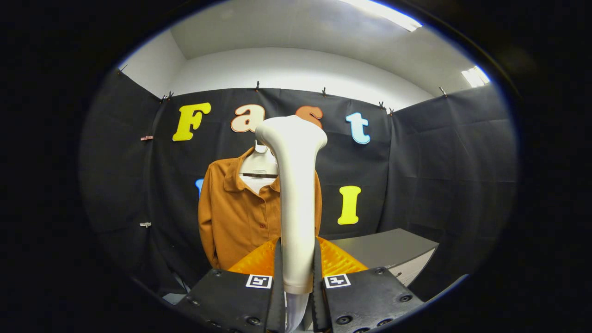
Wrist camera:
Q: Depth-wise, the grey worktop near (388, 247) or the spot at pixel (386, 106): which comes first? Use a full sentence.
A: Of the grey worktop near (388, 247) and the spot at pixel (386, 106), the shallower in depth is the grey worktop near (388, 247).
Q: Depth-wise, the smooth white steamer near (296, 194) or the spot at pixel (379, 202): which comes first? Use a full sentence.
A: Of the smooth white steamer near (296, 194) and the spot at pixel (379, 202), the shallower in depth is the smooth white steamer near (296, 194).
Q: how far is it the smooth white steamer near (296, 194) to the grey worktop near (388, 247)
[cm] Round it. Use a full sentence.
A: In the real scene, the smooth white steamer near (296, 194) and the grey worktop near (388, 247) are separated by 62 centimetres, point to point.
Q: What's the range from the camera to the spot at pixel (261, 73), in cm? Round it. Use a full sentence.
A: The spot at pixel (261, 73) sits 107 centimetres from the camera.
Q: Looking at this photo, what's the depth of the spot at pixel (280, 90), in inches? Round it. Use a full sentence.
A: Along the camera's viewing axis, the spot at pixel (280, 90) is 38 inches out.
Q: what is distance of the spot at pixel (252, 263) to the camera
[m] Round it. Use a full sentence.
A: Relative to the camera, the spot at pixel (252, 263) sits at a depth of 0.08 metres.
